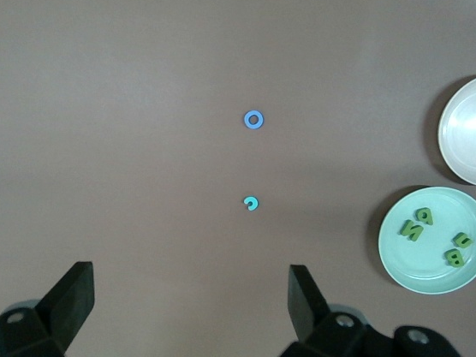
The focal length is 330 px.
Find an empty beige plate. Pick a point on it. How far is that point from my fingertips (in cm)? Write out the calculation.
Where the fingertips would meet: pixel (191, 280), depth ≈ 16.4 cm
Empty beige plate: pixel (467, 129), depth ≈ 58.6 cm
Ahead = object depth − fingertip depth = 58.6 − 16.4 = 42.2 cm
Right of the fingertips ≈ 46.4 cm
Down from the fingertips ≈ -10.8 cm
Total distance = √(ahead² + right² + down²) = √(42.2² + 46.4² + (-10.8)²) = 63.6 cm
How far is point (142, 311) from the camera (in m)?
0.651
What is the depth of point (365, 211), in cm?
61.4
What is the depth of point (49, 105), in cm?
61.6
